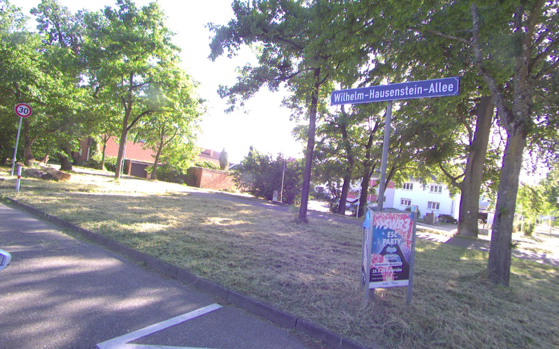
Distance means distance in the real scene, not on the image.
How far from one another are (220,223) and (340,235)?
3.55 meters

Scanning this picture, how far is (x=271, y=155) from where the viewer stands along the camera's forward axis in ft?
78.3

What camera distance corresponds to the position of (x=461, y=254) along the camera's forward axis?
8682 millimetres

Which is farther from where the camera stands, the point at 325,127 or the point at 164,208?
the point at 325,127

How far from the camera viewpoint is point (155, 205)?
10.1 m

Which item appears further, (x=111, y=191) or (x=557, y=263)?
(x=111, y=191)

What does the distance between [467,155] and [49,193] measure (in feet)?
65.6

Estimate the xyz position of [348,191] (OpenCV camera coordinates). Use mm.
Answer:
(5353, 715, 22735)

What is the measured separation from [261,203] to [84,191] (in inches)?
369

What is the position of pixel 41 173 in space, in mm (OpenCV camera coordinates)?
(-11621, -404, 13936)

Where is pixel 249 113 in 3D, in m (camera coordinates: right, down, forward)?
(-1.34, -2.82, 12.26)

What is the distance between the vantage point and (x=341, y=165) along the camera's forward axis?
73.0 ft

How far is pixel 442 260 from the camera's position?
6938 millimetres

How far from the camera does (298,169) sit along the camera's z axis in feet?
85.0

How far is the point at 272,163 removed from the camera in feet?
79.8

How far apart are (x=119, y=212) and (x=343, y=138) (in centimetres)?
1798

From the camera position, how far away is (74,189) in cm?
1241

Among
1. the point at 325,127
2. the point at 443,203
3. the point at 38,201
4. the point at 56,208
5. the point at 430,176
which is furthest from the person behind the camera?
the point at 443,203

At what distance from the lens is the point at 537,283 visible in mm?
5836

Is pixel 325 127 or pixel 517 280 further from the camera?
pixel 325 127

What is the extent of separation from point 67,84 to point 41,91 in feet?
10.0

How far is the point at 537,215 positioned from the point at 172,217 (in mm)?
20652

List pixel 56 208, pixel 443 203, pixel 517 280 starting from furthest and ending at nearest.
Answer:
pixel 443 203, pixel 56 208, pixel 517 280
